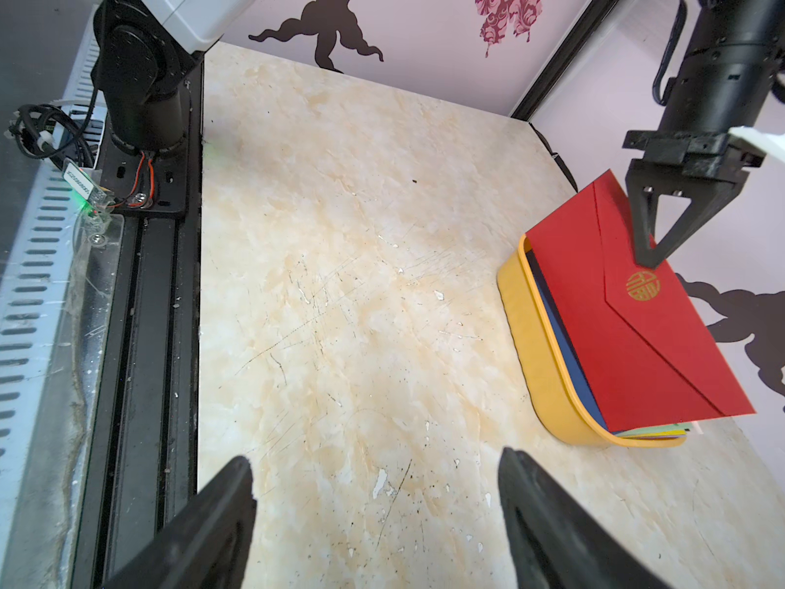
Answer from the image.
> How far are the tips of the gripper jaws from the red envelope @ [659, 377]?
(A) 318 mm
(B) 631 mm
(A)
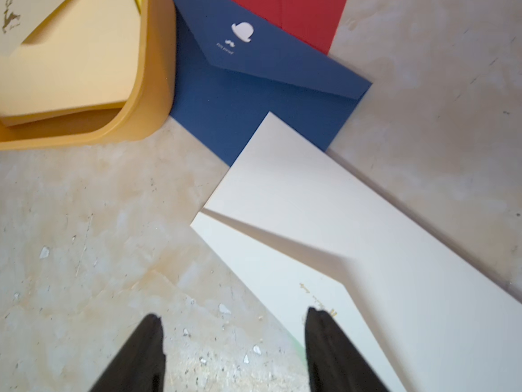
> How far are the tips of the gripper jaws from the cream envelope @ [44, 41]?
(A) 496 mm
(B) 262 mm
(B)
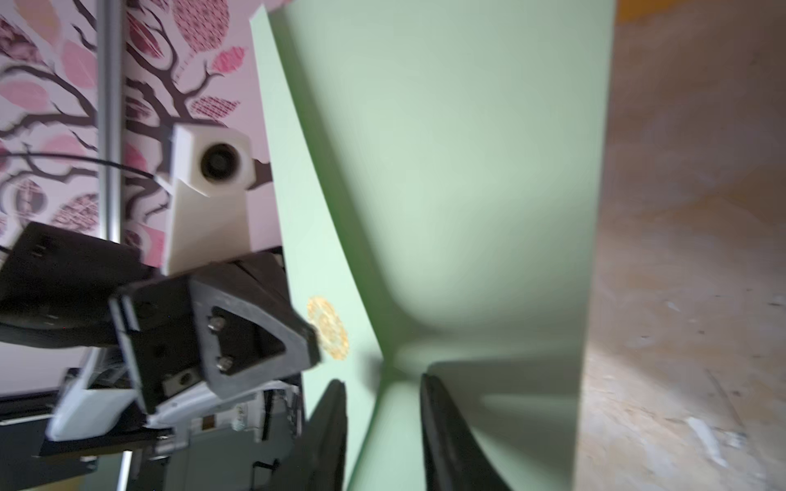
> How far are the tips of the gripper jaws from the light green envelope @ [438, 169]?
(A) 73 mm
(B) 283 mm
(C) 143 mm
(A)
